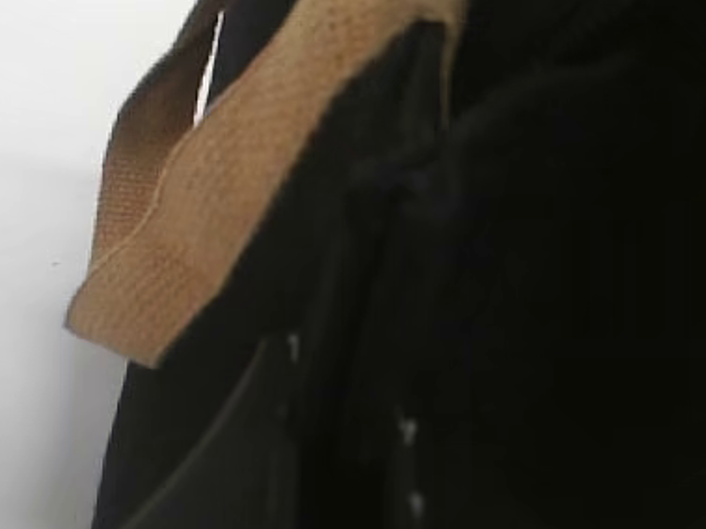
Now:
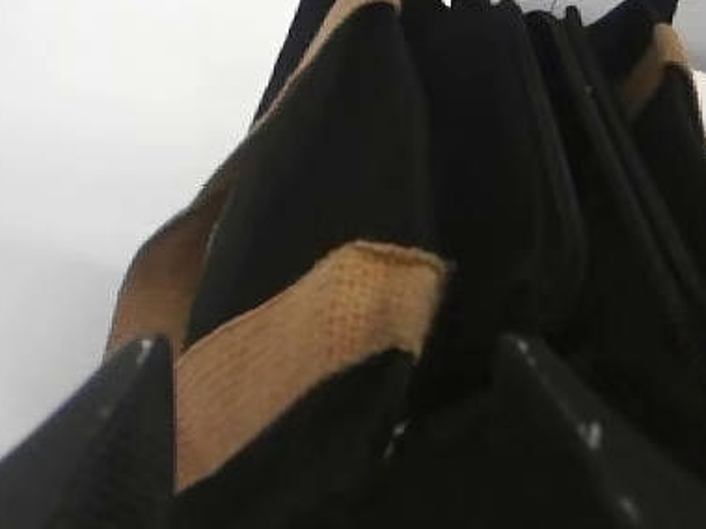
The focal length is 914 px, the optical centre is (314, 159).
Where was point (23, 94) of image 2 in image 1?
out of view
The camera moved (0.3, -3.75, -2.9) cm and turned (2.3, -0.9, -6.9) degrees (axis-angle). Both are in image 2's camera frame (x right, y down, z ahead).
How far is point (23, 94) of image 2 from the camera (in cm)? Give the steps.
Match in image 1: out of view, so can't triangulate
Estimated depth: about 49.6 cm
